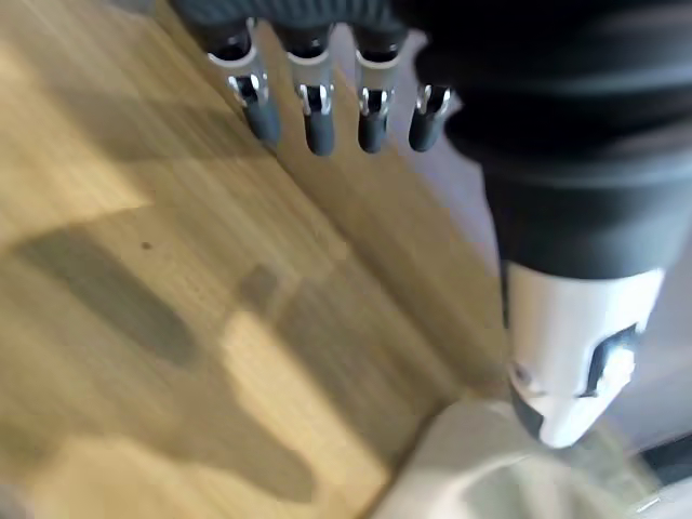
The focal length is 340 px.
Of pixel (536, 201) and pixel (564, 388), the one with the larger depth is pixel (564, 388).
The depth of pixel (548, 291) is seven centimetres.
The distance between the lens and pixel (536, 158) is five centimetres.
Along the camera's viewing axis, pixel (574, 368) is eight centimetres out.
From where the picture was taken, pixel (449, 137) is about seven centimetres away.
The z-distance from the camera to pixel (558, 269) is seven centimetres.
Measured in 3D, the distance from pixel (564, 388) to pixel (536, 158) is six centimetres.
